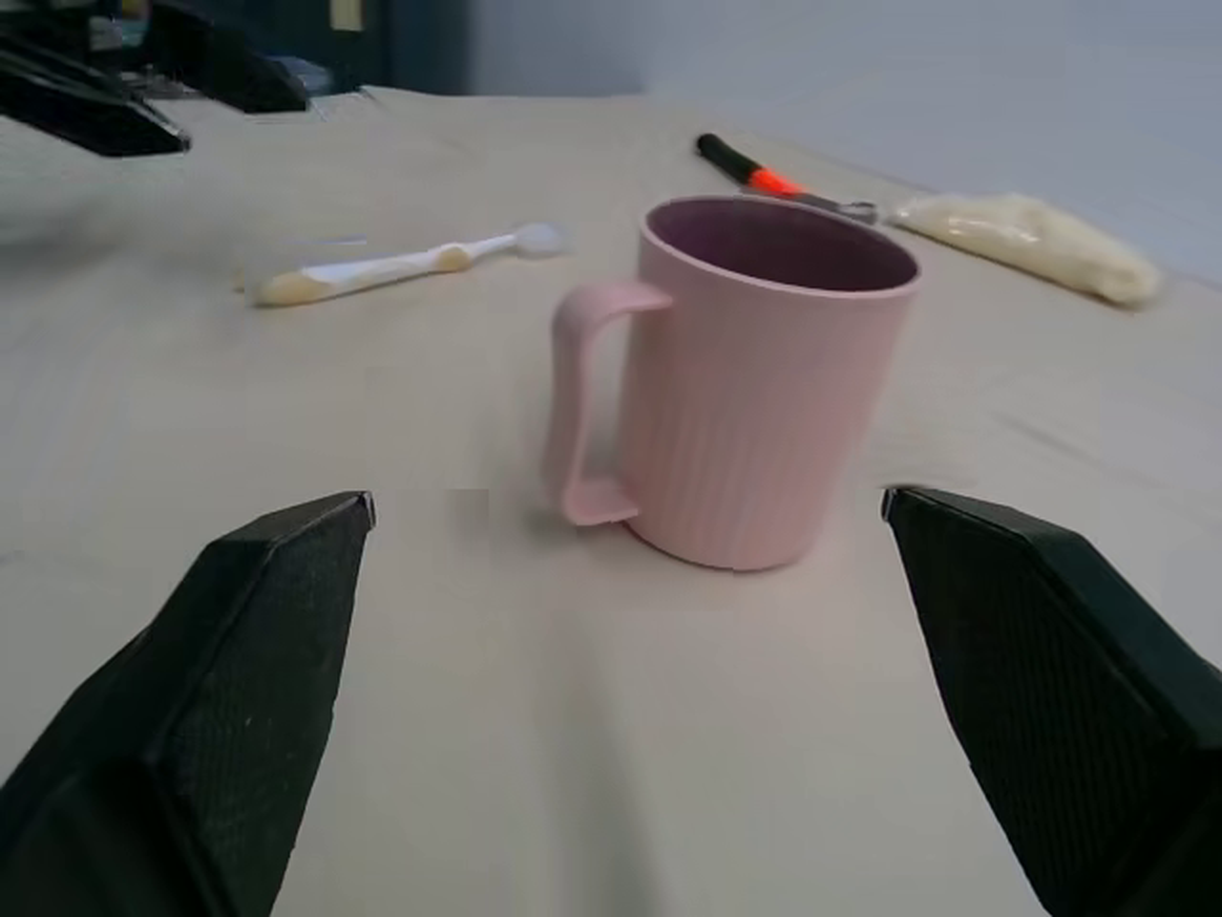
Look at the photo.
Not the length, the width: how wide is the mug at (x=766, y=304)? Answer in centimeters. 9.4 cm.
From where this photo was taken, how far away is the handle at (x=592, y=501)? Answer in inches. 9.2 in.
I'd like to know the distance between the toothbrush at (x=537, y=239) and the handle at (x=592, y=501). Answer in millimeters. 255 mm.
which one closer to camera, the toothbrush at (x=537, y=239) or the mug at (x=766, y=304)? The mug.
